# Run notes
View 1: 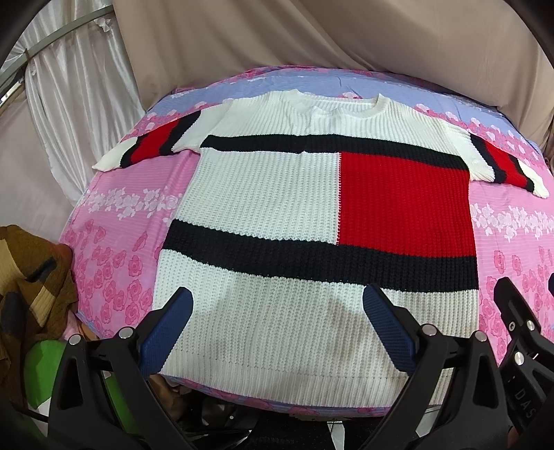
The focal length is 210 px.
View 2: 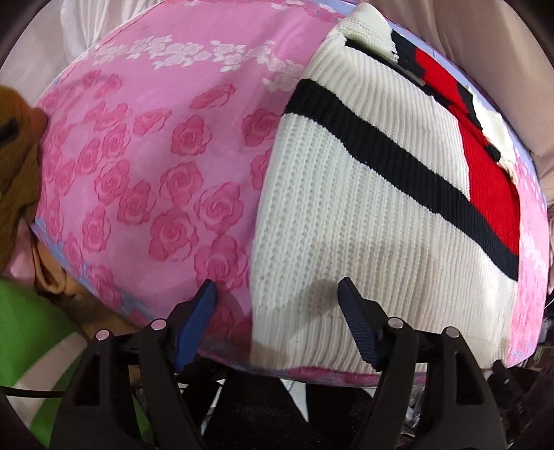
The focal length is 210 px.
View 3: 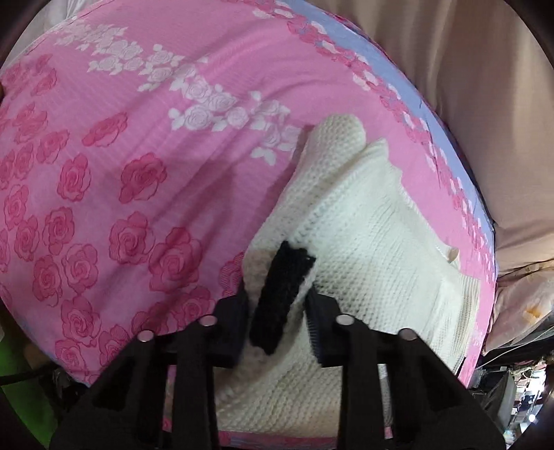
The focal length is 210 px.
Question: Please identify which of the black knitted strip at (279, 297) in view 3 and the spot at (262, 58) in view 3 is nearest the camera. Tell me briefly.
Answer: The black knitted strip at (279, 297) in view 3, by the look of it.

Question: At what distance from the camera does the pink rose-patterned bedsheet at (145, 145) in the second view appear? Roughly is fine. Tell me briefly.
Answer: I'd estimate 131 millimeters.

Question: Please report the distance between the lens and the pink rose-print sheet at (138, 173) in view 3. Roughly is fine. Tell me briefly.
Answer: 114 millimeters.

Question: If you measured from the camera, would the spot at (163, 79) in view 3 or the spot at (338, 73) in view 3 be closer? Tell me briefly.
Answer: It looks like the spot at (163, 79) in view 3 is nearer.

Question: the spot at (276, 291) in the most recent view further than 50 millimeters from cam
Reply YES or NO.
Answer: YES

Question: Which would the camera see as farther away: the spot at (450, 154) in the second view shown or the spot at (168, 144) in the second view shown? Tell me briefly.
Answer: That would be the spot at (450, 154) in the second view shown.

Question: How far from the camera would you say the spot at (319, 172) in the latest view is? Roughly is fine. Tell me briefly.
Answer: Depth: 121 millimeters.

